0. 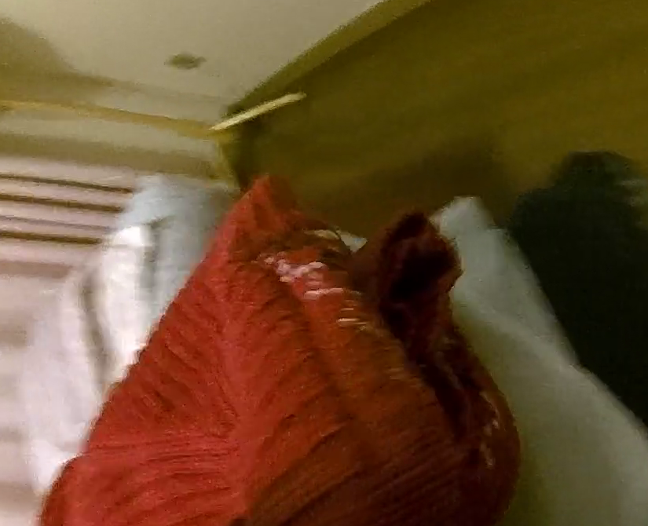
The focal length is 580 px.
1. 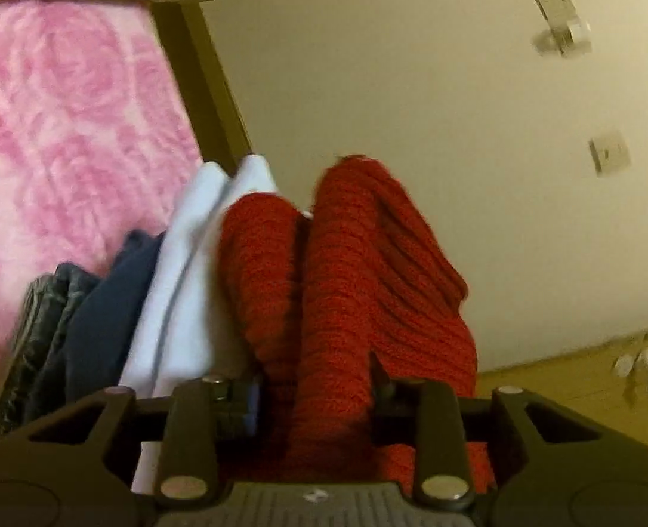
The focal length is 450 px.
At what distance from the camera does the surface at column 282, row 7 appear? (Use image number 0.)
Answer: 1.40 m
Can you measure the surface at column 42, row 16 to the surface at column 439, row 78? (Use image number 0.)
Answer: 1.05 m
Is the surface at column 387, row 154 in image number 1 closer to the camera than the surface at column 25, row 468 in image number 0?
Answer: Yes
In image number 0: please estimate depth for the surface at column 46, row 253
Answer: 1.56 m
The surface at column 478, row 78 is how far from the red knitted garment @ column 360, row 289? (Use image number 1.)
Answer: 1.07 m
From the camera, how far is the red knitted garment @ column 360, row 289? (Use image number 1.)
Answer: 0.13 m
